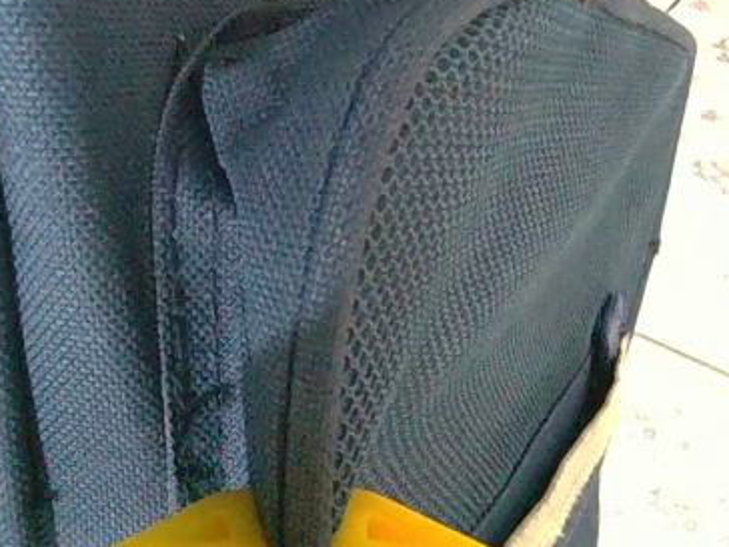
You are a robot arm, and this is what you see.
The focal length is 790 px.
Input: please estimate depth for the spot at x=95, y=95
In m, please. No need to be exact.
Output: 0.09 meters.
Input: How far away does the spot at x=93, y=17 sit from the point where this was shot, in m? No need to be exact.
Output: 0.09 meters.
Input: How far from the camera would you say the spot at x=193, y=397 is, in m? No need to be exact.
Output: 0.10 meters.
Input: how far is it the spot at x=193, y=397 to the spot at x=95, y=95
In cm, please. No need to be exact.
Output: 4 centimeters.
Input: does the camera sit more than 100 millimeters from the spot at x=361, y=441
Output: No.
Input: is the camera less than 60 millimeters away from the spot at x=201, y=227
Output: No.
